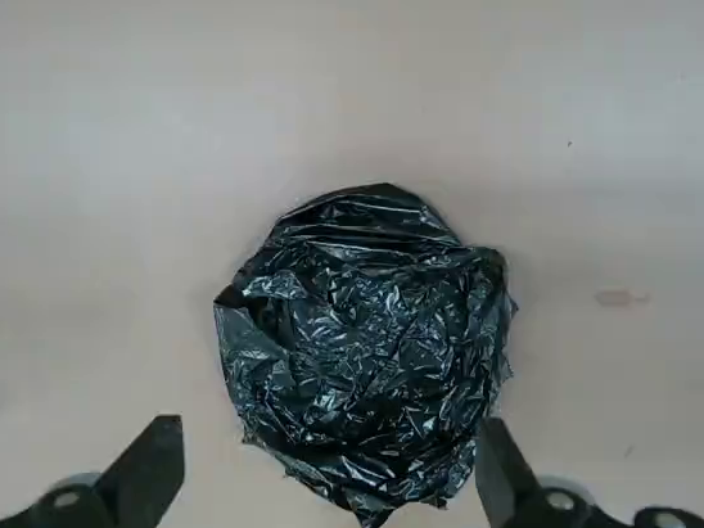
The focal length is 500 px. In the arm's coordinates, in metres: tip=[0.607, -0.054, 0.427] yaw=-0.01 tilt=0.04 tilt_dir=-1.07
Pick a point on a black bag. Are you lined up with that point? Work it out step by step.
Black bag: pixel (364, 321)
Spot straight below the gripper: (350, 253)
Gap right in the image ≈ 0.014 m
Gap up in the image ≈ -0.083 m
Image right, in the arm's axes = (cos(yaw), sin(yaw)) = (cos(-0.01), sin(-0.01)) = (1.000, -0.010)
Image up, in the arm's axes = (-sin(yaw), cos(yaw)) = (0.010, 1.000)
Move = gap right × image right + gap up × image up = 0.014 × (1.000, -0.010) + (-0.083) × (0.010, 1.000) = (0.013, -0.083) m
New position = tip + move = (0.607, -0.054) + (0.013, -0.083) = (0.620, -0.137) m
Distance to move = √(0.013² + (-0.083)²) = 0.084 m
Lined up (within 0.02 m)? 0.084 ≥ 0.02, so no
